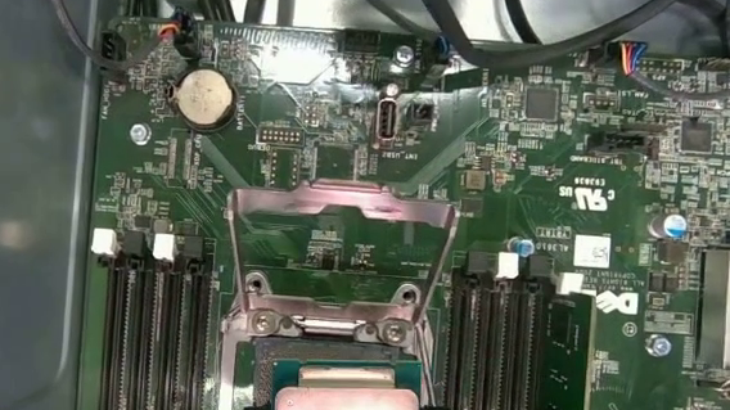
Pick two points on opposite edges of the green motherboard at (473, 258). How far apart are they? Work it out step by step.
Real size ≈ 21.8 cm
Opposite edges: (98, 254), (703, 262)
Apparent size = √((703 - 98)² + (262 - 254)²) = 605 px
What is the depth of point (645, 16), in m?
0.17
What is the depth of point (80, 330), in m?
0.19
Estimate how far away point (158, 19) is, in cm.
18.9
